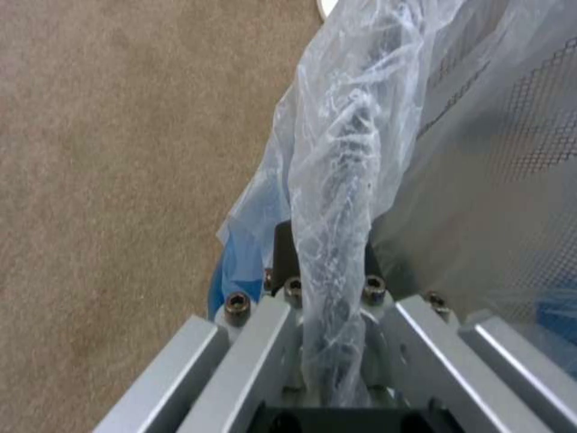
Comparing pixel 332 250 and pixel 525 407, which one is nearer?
pixel 525 407

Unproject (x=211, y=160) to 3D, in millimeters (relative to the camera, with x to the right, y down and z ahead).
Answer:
(-115, -64, 433)

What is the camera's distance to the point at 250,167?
44.0cm

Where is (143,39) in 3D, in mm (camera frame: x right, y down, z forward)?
(-241, -222, 478)

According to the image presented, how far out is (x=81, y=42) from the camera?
1.499 feet

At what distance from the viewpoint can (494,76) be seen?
0.508 feet

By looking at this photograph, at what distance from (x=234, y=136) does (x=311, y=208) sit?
0.369 metres

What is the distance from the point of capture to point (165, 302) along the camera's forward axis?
36.4 centimetres

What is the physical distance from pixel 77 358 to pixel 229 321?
1.106ft

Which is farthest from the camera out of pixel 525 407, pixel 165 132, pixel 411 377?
pixel 165 132

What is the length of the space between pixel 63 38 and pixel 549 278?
637 mm

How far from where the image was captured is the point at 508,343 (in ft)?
0.247

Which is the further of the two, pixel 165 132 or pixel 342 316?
pixel 165 132

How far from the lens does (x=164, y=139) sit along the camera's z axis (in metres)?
0.430

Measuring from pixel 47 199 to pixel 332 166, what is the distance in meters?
0.431

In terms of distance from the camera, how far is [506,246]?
8.24 inches

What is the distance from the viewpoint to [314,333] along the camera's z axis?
0.322 feet
